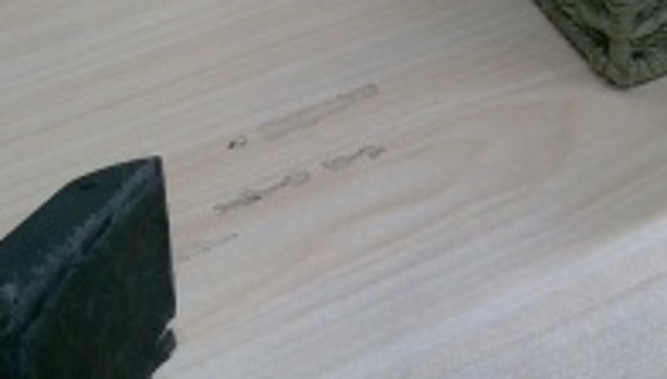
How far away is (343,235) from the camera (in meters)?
0.205

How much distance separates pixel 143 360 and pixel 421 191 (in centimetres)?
12.4

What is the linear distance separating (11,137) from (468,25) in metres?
0.165

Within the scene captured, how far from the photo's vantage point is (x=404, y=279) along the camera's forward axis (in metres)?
0.191

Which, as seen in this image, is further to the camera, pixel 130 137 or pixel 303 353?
pixel 130 137

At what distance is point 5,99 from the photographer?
0.283 metres

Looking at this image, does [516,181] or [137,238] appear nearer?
[137,238]

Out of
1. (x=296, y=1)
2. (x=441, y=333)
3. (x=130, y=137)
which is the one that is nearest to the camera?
(x=441, y=333)

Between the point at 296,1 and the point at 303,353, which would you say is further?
the point at 296,1

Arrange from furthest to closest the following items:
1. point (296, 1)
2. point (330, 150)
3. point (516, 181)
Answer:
1. point (296, 1)
2. point (330, 150)
3. point (516, 181)

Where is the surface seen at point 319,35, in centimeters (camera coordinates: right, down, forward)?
(-0.4, -5.5, 26.4)

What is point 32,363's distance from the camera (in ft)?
0.234

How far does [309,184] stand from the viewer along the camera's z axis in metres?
0.219

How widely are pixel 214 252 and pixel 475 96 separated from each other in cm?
9.1

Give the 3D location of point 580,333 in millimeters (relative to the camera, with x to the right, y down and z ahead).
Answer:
(58, 34, 169)

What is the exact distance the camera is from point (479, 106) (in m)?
0.223

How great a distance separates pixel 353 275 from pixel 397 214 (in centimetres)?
2.2

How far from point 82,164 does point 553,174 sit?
0.497ft

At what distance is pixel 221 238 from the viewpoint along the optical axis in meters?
0.214

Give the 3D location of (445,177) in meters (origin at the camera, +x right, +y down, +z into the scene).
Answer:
(0.032, -0.003, 0.209)

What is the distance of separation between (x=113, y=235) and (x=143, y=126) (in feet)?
0.572

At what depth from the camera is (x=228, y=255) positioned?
21.0cm

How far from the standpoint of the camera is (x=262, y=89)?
0.827 ft
